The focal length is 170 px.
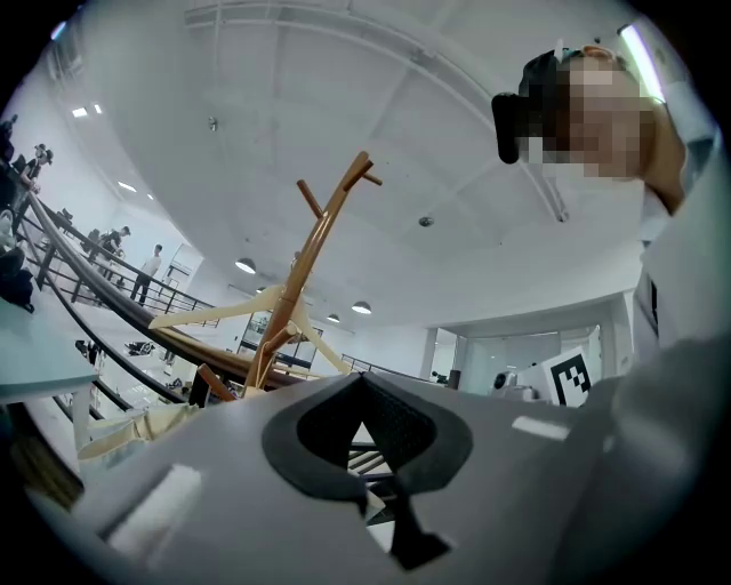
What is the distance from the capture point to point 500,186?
5.805 feet

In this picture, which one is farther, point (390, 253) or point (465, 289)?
point (390, 253)

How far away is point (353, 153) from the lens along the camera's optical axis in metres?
2.083

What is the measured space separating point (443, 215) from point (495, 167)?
1.103 meters

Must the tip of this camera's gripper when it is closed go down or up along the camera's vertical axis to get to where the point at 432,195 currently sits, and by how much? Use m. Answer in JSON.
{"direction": "up", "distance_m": 1.489}

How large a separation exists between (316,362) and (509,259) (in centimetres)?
674.3

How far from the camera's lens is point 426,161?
189.7 centimetres

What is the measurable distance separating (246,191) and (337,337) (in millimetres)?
5953

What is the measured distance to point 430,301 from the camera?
12.669 feet

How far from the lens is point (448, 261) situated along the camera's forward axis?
3588 mm

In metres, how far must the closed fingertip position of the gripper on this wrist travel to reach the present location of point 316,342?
0.256

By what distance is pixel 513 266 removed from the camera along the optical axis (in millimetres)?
2322

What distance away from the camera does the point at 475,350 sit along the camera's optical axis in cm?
416.6

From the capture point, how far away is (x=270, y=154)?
7.387ft

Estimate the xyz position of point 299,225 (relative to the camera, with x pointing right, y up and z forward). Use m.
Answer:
(-1.491, 1.512, 3.788)

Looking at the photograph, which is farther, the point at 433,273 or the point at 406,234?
the point at 433,273

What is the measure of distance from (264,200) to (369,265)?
293.9 cm

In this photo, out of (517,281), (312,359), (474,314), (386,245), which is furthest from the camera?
(312,359)

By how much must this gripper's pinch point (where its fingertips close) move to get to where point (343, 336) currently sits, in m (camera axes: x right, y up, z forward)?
(-0.839, -1.908, 6.909)

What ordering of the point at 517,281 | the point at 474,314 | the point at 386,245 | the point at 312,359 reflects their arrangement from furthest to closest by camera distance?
the point at 312,359 > the point at 386,245 > the point at 474,314 > the point at 517,281

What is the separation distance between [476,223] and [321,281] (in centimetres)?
462.7

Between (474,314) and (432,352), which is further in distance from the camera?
(432,352)

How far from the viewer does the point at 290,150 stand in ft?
7.096

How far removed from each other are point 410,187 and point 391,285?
118.20 inches

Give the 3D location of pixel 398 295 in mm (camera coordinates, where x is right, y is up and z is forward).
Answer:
(1043, -170, 5069)

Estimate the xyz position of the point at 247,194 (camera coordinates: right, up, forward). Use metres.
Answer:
(-2.523, 2.073, 3.058)

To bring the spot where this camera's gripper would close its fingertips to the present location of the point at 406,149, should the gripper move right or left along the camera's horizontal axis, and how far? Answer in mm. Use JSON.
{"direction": "right", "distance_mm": 547}
